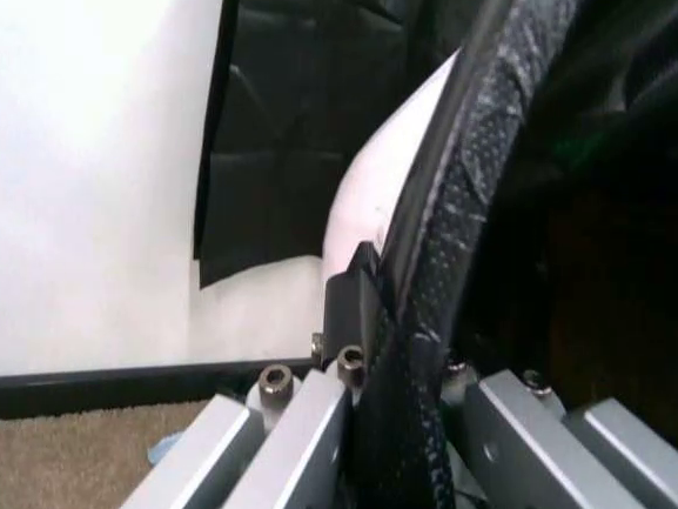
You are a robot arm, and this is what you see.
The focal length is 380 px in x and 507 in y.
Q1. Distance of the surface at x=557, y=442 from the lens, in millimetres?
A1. 71 millimetres

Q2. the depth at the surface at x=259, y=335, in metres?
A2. 0.55 metres

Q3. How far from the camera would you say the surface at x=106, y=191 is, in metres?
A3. 0.37 metres

